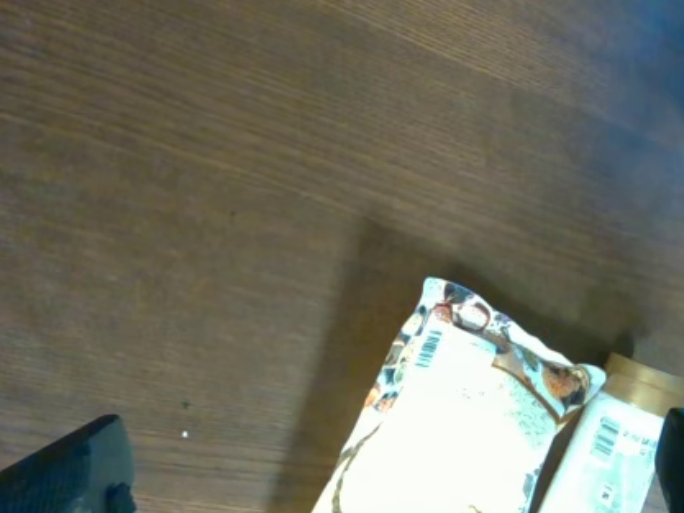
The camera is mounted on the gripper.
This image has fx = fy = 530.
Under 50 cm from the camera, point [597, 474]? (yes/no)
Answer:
yes
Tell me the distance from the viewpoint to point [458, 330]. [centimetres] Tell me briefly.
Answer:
Point [458, 330] sits 30.2 cm from the camera.
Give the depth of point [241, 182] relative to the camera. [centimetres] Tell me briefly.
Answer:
From the viewpoint of this photo, point [241, 182] is 29.3 cm away.
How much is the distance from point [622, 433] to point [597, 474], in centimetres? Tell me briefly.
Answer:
distance from point [622, 433] to point [597, 474] is roughly 3.0 cm
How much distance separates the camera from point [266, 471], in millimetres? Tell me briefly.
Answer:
The distance from the camera to point [266, 471] is 312 mm.
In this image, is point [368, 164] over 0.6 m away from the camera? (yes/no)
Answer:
no
